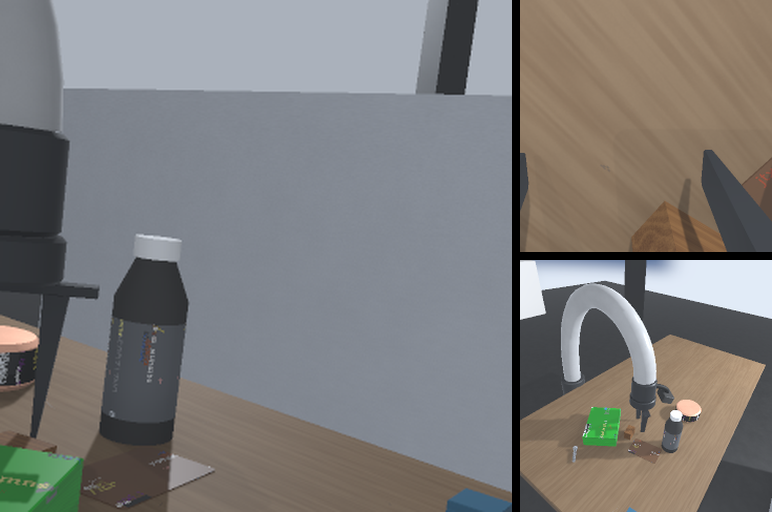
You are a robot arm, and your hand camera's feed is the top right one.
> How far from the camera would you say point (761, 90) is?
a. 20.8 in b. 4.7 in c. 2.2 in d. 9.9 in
b
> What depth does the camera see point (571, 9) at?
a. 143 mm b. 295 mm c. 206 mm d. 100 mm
d
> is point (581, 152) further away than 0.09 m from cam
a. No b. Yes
b
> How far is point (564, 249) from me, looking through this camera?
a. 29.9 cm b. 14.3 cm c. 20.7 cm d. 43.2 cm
b
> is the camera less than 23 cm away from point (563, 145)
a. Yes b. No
a
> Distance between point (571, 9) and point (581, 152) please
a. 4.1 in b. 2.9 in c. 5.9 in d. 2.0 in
d
